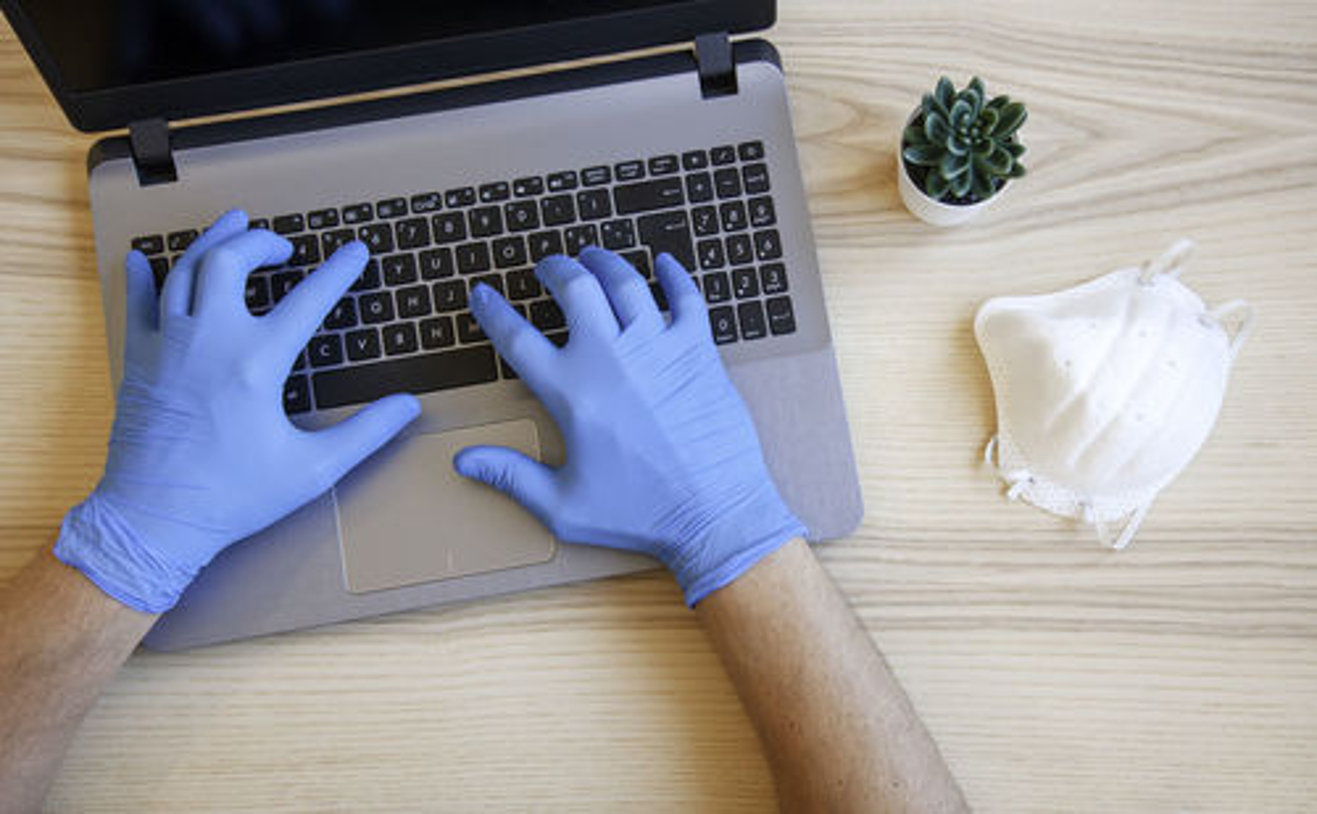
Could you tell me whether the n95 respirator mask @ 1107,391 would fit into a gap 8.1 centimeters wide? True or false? false
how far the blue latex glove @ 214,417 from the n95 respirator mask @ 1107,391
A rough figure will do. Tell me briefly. Approximately 47 centimeters.
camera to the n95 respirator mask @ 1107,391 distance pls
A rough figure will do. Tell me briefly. 68 centimeters.
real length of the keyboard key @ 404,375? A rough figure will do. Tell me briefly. Approximately 10 centimeters.
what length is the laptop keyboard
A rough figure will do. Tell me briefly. About 34 centimeters, I think.
